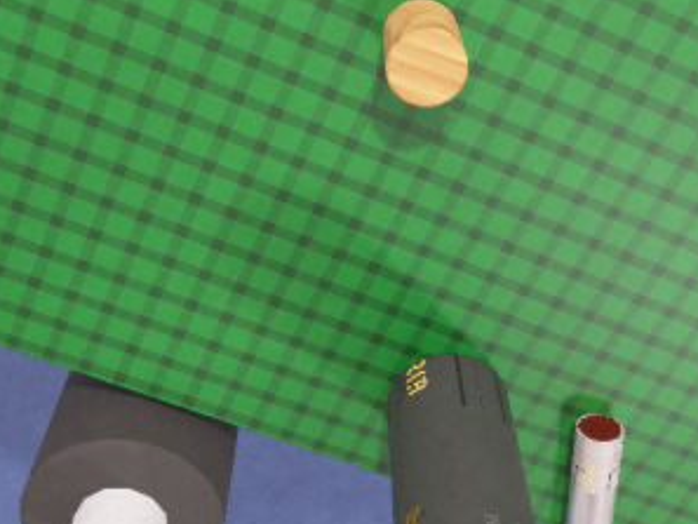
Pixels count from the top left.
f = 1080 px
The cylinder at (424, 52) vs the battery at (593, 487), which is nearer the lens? the cylinder
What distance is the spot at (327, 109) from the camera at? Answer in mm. 410 mm
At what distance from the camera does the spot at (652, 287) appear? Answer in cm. 44.9 cm
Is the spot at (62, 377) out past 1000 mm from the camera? yes
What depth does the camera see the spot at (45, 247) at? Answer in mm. 439 mm
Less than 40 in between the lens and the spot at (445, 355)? yes
